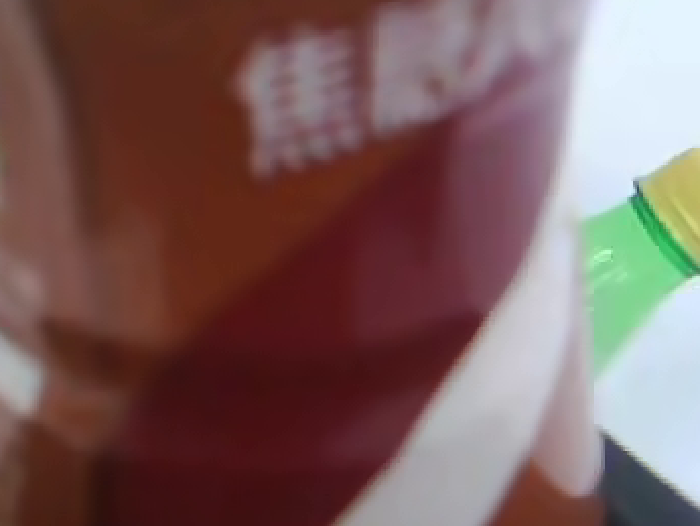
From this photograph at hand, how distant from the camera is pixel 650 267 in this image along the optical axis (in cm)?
23.4

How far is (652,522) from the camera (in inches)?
3.52

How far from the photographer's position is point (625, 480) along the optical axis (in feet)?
0.317

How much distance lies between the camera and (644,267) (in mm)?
234
